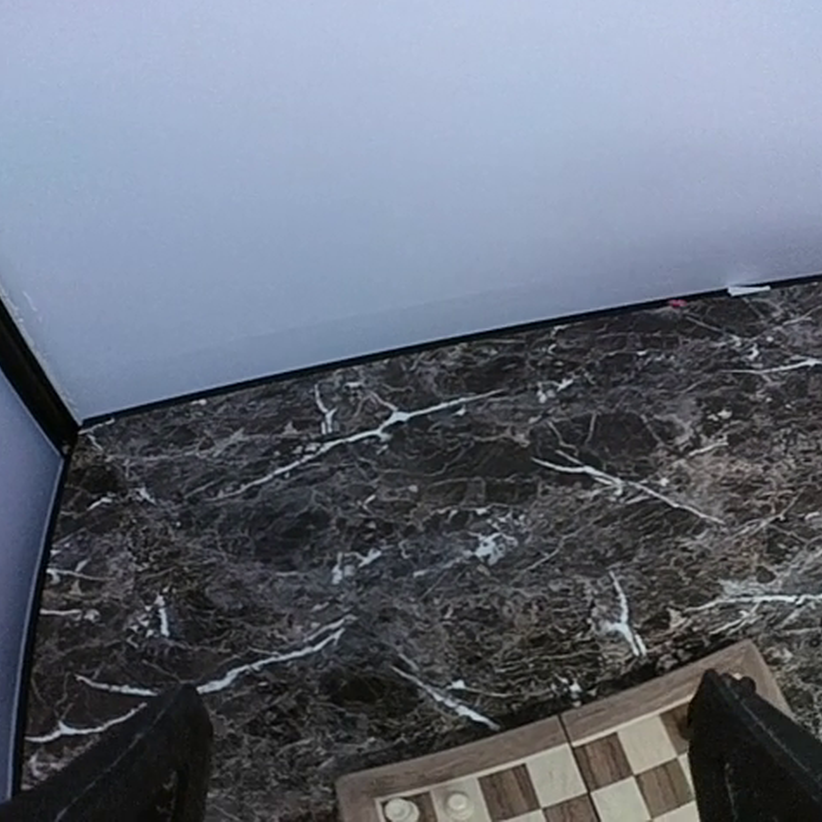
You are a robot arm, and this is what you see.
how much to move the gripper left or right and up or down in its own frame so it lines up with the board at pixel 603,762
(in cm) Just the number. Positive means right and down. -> 9.6, 22.7
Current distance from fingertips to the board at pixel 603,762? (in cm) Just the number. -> 27.8
